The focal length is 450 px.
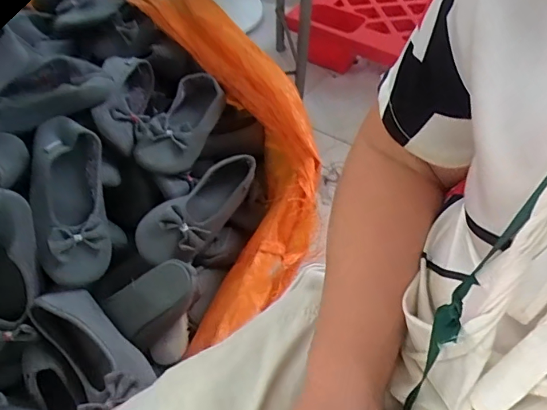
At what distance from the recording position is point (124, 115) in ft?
2.415

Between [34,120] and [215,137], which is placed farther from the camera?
[215,137]

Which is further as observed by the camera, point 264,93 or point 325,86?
point 325,86

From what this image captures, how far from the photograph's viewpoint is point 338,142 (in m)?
1.120

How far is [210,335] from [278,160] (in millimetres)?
343

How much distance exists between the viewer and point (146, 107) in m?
0.867

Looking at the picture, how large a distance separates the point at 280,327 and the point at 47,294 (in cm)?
39.7

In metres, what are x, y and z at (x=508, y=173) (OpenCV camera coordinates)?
(0.102, -0.014, 0.194)

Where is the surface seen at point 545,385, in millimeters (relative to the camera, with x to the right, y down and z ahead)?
(122, 81, 200)

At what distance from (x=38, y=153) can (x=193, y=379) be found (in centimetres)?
46.1

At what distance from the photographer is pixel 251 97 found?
2.687ft

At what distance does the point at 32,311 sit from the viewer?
58.0 centimetres

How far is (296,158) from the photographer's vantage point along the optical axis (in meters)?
0.755

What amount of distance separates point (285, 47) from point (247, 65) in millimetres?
676

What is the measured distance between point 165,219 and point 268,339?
344 mm

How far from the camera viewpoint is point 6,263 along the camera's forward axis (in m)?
0.557

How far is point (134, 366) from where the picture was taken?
560mm

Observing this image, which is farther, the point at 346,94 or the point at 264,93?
the point at 346,94

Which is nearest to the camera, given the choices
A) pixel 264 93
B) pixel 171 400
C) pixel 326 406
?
pixel 326 406

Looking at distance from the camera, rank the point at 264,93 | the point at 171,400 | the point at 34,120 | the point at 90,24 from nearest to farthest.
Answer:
the point at 171,400
the point at 34,120
the point at 264,93
the point at 90,24

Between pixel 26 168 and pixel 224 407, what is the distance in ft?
1.574

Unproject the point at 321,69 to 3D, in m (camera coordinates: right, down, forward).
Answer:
(0.142, -0.404, 1.331)

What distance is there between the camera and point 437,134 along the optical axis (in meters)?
0.291
